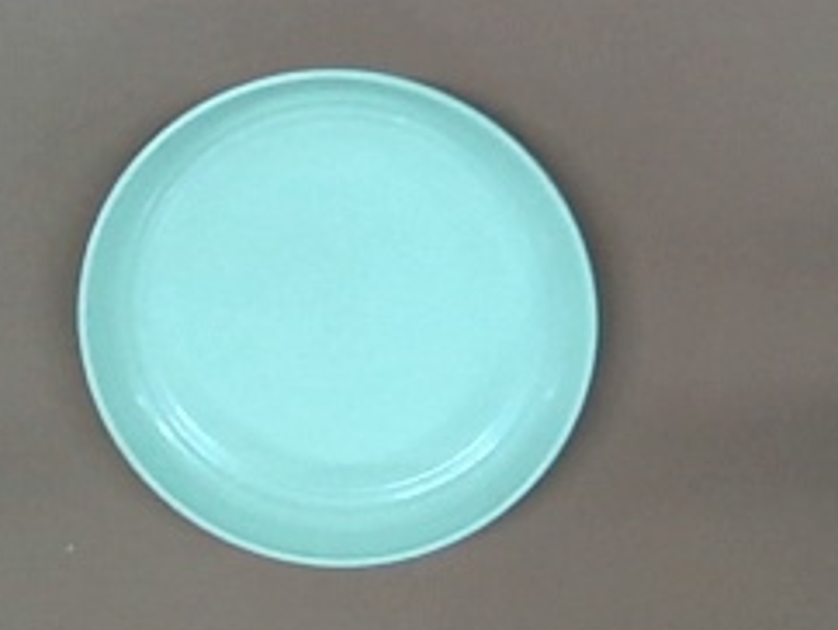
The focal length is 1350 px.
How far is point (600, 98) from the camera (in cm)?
51.6
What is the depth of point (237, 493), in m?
0.542
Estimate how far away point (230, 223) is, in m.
0.524
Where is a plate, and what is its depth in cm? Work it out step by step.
Location: (334, 282)
Edges: (156, 137), (519, 499)
Span in pixels = sqrt((519 - 156)**2 + (499 - 137)**2) = 513 px
Actual span ~ 19.8 cm
Depth = focal length * actual span / span in pixels = 1350 * 19.8 / 513 = 52.1 cm
